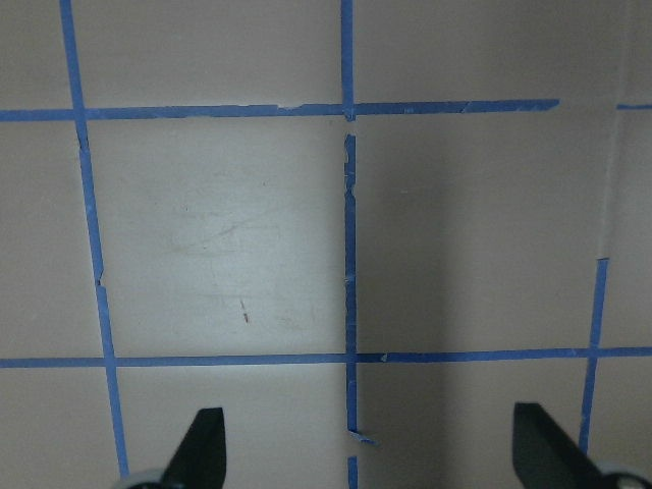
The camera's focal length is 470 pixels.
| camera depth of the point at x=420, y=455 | 0.501 meters |
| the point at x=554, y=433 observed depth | 0.123 meters |
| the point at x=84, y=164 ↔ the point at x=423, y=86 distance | 0.314 meters |
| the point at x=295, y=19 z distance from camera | 0.404 meters |
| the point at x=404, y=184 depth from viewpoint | 0.436 meters |
